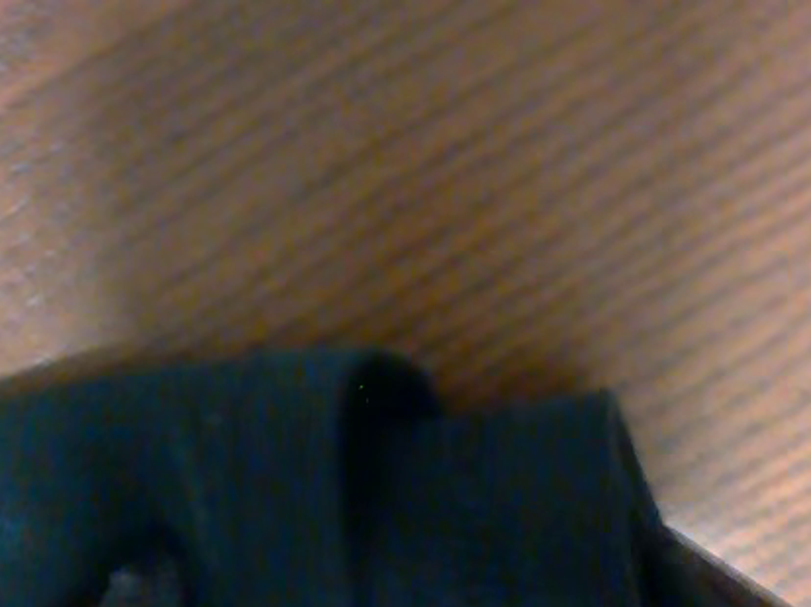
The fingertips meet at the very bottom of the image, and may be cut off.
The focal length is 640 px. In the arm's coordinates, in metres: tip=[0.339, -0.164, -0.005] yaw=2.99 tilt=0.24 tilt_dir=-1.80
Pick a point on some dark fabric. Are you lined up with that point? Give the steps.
Dark fabric: at (414, 549)
Where the gripper would land: (404, 583)
Gap right in the image: about 0.001 m
Gap up in the image: about 0.011 m
Image right, in the arm's axes = (cos(yaw), sin(yaw)) = (cos(2.99), sin(2.99)) = (-0.989, 0.151)
Image up, in the arm's axes = (-sin(yaw), cos(yaw)) = (-0.151, -0.989)
Move = gap right * image right + gap up * image up = 0.001 * (-0.989, 0.151) + 0.011 * (-0.151, -0.989) = (-0.003, -0.011) m
Goal = tip + move = (0.339, -0.164) + (-0.003, -0.011) = (0.336, -0.175) m
Distance to move = sqrt((-0.003)^2 + (-0.011)^2) = 0.011 m
Lined up (within 0.02 m)? 0.011 < 0.02, so yes
